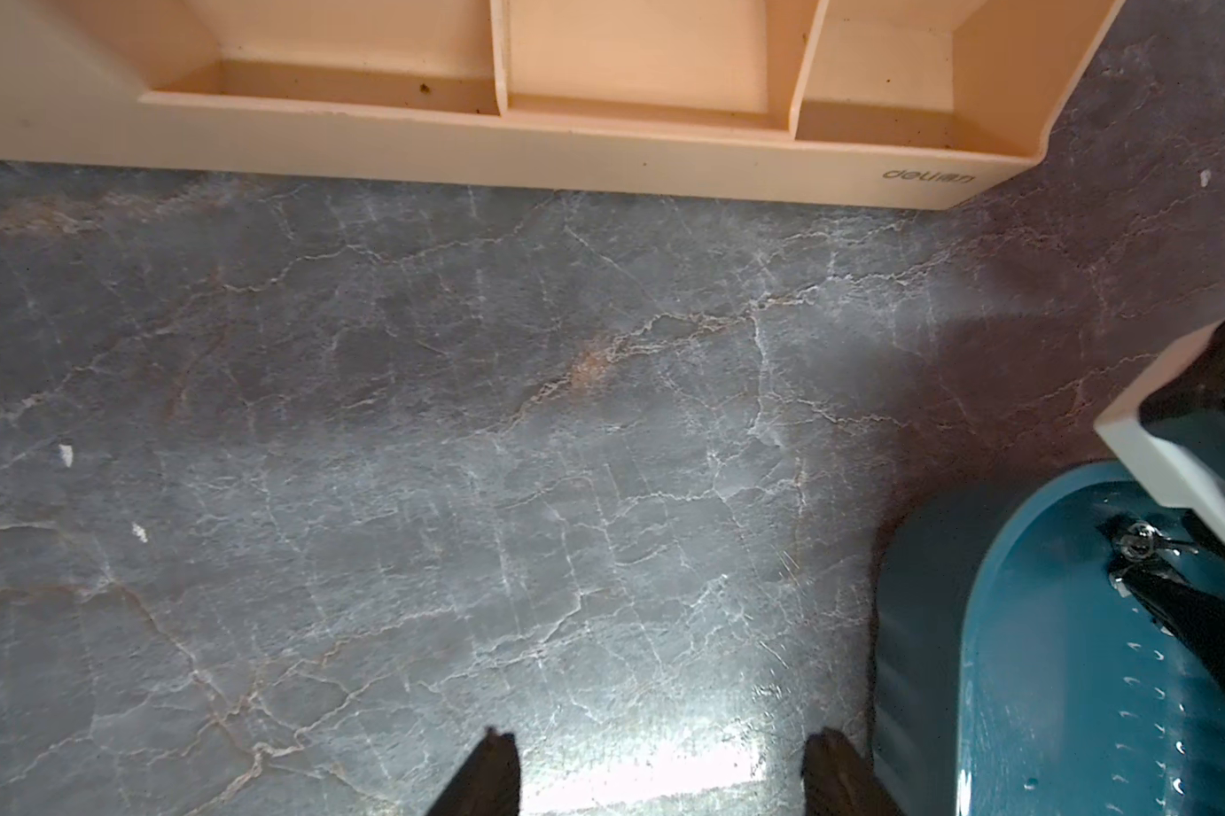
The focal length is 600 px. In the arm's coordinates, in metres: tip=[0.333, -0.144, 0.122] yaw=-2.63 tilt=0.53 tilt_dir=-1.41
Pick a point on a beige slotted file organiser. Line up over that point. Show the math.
Beige slotted file organiser: at (554, 35)
Spot straight below the gripper: (597, 589)
Error right in the picture ~ -0.014 m
Error up in the picture ~ 0.156 m
Picture right, in the arm's axes = (cos(yaw), sin(yaw)) = (cos(-2.63), sin(-2.63)) = (-0.872, -0.490)
Picture up, in the arm's axes = (-sin(yaw), cos(yaw)) = (0.490, -0.872)
Move = error right * picture right + error up * picture up = -0.014 * (-0.872, -0.490) + 0.156 * (0.490, -0.872) = (0.089, -0.129) m
New position = tip + move = (0.333, -0.144) + (0.089, -0.129) = (0.422, -0.273) m
Distance to move = sqrt(0.089**2 + (-0.129)**2) = 0.157 m
Lined up already (within 0.02 m)? 0.157 >= 0.02, so no
